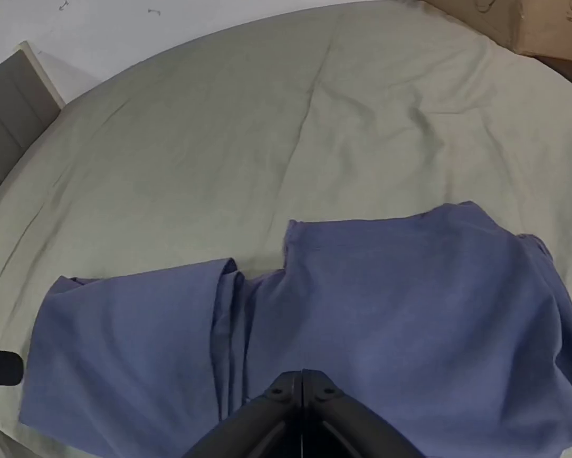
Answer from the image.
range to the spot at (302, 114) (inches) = 15
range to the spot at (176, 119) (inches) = 18
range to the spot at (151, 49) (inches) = 38
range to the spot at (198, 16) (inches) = 35
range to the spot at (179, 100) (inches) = 21
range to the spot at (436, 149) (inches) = 11
